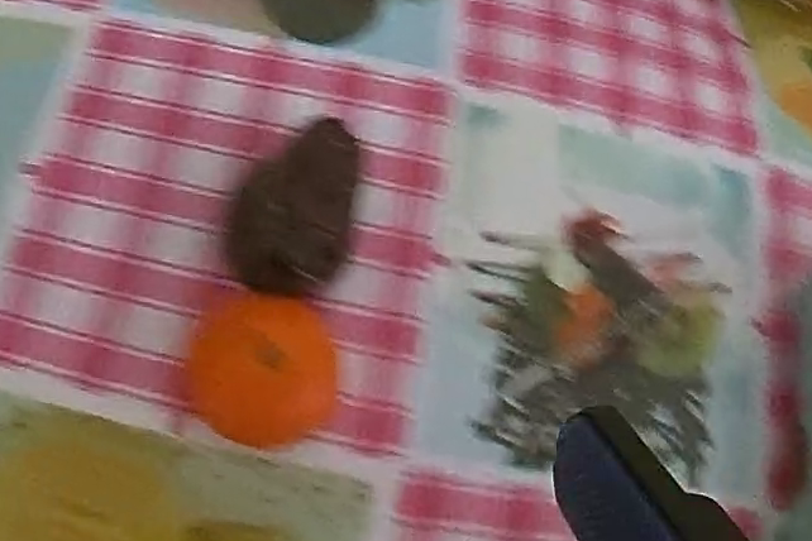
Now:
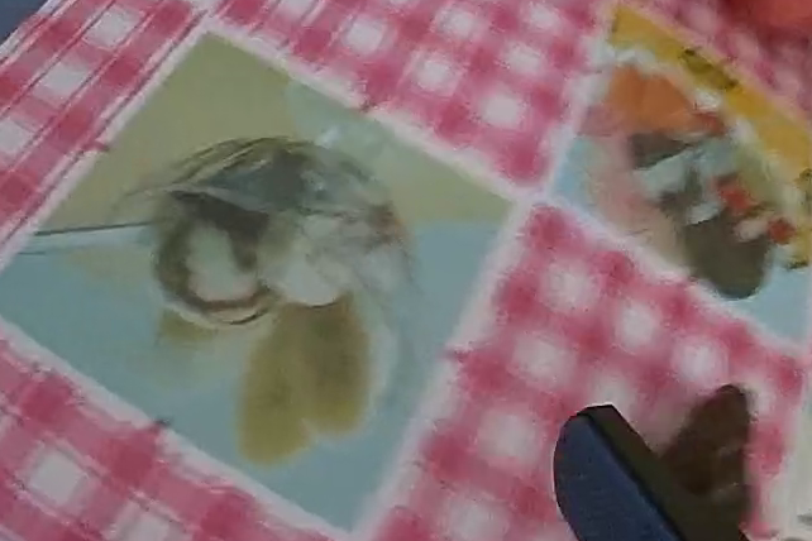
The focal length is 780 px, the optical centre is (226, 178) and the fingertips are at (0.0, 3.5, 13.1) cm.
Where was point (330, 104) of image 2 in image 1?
out of view
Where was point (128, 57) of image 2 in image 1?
out of view
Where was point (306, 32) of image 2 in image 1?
out of view
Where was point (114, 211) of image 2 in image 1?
out of view
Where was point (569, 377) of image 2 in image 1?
[151, 159]
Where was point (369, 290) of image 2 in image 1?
out of view
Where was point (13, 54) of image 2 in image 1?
out of view
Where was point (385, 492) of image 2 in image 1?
out of view
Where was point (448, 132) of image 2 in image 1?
out of view
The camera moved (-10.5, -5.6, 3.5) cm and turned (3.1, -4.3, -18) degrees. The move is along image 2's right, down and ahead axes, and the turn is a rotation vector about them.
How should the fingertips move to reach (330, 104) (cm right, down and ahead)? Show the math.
Match in image 1: out of view, so can't triangulate
Estimated depth ≈ 24.3 cm
Right of the camera = (x - centre x) * depth / focal length = (330 - 226) * 24.3 / 780 = 3.2 cm
Down from the camera = (y - centre y) * depth / focal length = (104 - 178) * 24.3 / 780 = -2.3 cm
Offset = (right, down, depth) - fingertips = (3.2, -2.3, 24.3) - (0.0, 3.5, 13.1) = (3.2, -5.8, 11.2) cm
Between the fingers? no
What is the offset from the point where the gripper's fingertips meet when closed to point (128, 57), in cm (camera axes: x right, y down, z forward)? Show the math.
Match in image 1: out of view, so can't triangulate
Estimated depth ≈ 24.4 cm
Right of the camera = (x - centre x) * depth / focal length = (128 - 226) * 24.4 / 780 = -3.1 cm
Down from the camera = (y - centre y) * depth / focal length = (57 - 178) * 24.4 / 780 = -3.8 cm
Offset = (right, down, depth) - fingertips = (-3.1, -3.8, 24.4) - (0.0, 3.5, 13.1) = (-3.1, -7.3, 11.3) cm
Between the fingers? no
